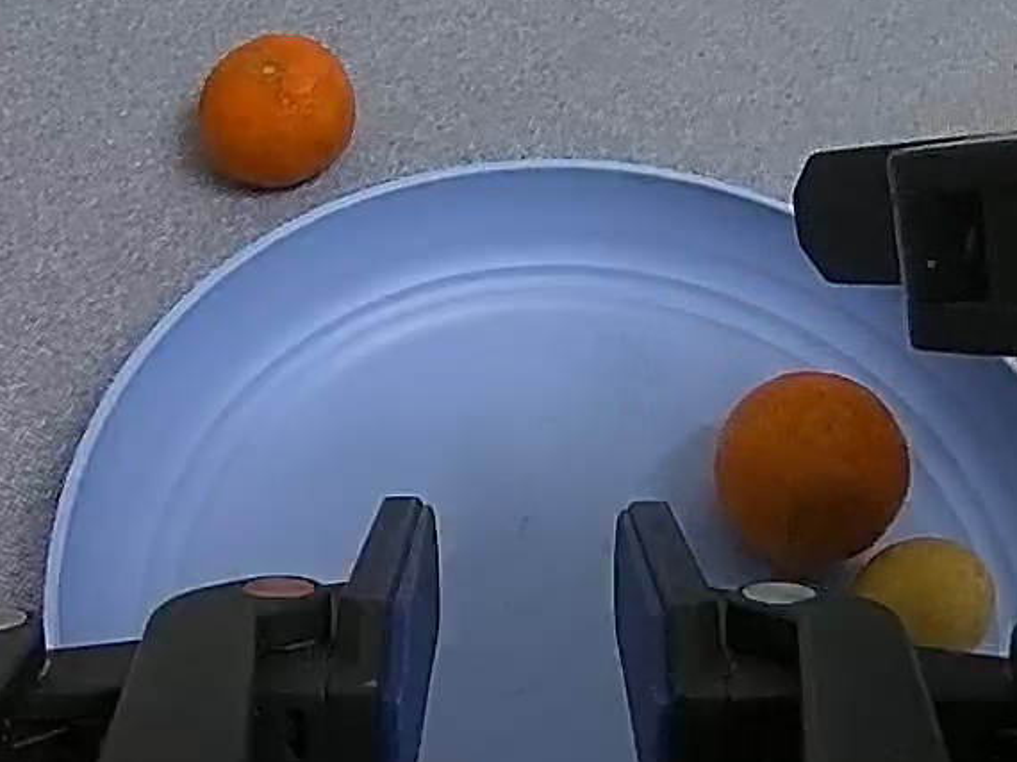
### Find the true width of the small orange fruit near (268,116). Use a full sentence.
The width of the small orange fruit near (268,116) is 3.7 cm.

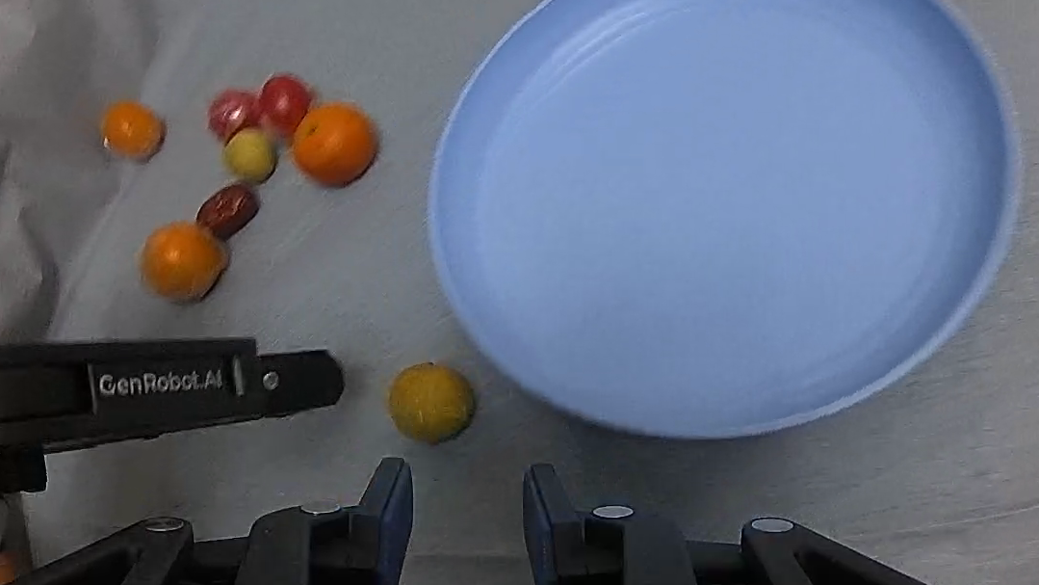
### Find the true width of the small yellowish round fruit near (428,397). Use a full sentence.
The width of the small yellowish round fruit near (428,397) is 2.8 cm.

